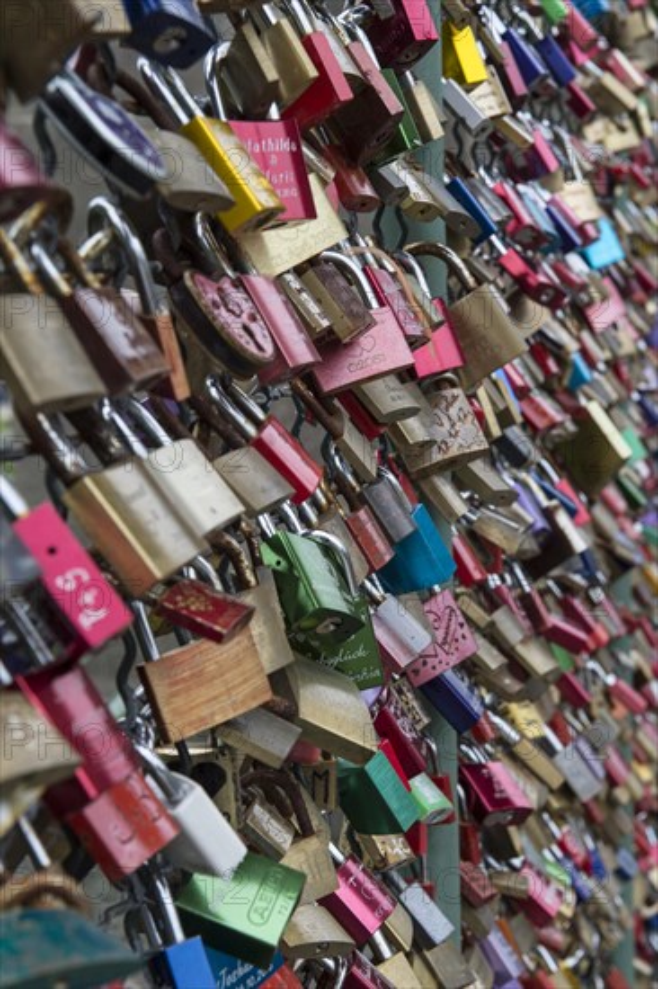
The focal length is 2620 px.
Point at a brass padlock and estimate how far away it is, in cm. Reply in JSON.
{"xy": [477, 320], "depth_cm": 124.8}
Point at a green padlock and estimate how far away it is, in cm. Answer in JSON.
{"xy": [243, 908], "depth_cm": 93.4}
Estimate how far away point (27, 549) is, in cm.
78.1
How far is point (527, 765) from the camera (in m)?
1.486
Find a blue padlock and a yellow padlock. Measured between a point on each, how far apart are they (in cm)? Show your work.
Blue padlock: at (417, 558), depth: about 117.5 cm
Yellow padlock: at (218, 153), depth: about 93.4 cm
Difference in the image plane: about 17.0 cm
Depth difference = 117.5 - 93.4 = 24.1 cm
Straight-line distance = sqrt(difference in the image plane^2 + depth difference^2) = sqrt(17.0^2 + 24.1^2) = 29.5 cm
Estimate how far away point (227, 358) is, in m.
0.925
